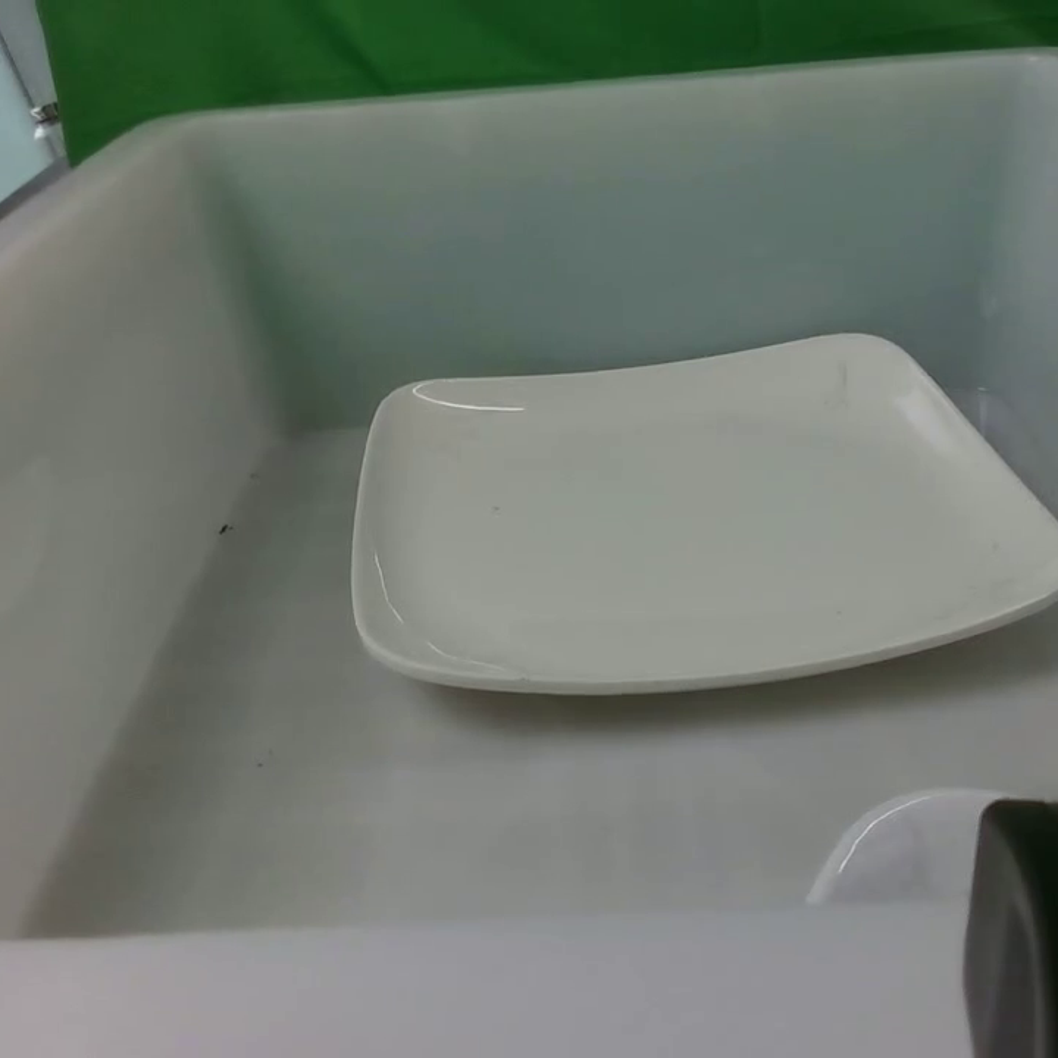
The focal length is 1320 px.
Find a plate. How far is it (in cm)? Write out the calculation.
Position in the image: (747, 516)
Edge pixels: (354, 558), (1021, 483)
Apparent span = √((1021 - 354)² + (558 - 483)²) = 671 px
Actual span ≈ 23.2 cm
Distance from the camera = focal length · actual span / apparent span = 1320 · 23.2 / 671 = 45.6 cm
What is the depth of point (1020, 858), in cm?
10.2
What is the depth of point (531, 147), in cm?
55.0
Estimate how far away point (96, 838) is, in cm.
38.0
